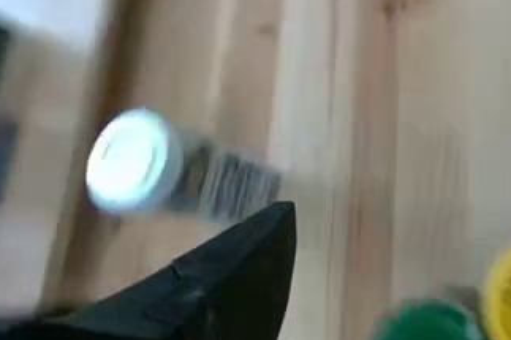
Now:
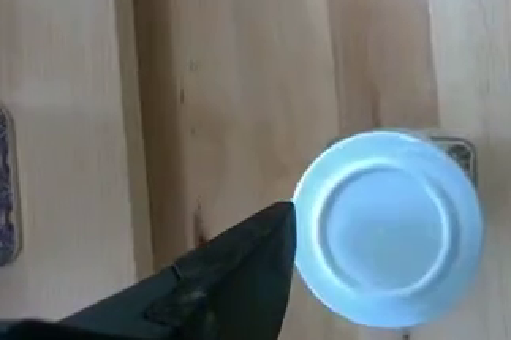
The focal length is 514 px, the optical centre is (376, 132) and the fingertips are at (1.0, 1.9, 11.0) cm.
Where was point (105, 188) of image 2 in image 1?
[56, 171]
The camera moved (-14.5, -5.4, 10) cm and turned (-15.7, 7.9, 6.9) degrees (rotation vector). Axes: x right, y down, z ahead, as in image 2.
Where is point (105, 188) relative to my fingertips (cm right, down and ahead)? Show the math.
In image 1: (56, 171)
Lens distortion: small
Without the rotation = (56, 171) rotated by (15.7, -7.9, -6.9) degrees = (-56, 73)
Disparity in x = -56 - 105 = -161 px
Pixels from centre = -56 - 376 = -432 px
Depth = (focal length * move right - pixels from centre * move ahead) / disparity = (514 * (-14.5) - (-432) * 10) / (-161) = (-7453 - (-4320)) / (-161) = -3133 / (-161) = 19.5 cm
Right of the camera ~ -10.5 cm
Down from the camera ~ 2.2 cm
Offset = (right, down, depth) - fingertips = (-10.5, 2.2, 19.5) - (1.0, 1.9, 11.0) = (-11.5, 0.3, 8.5) cm
Is that point where the fingertips would close? no
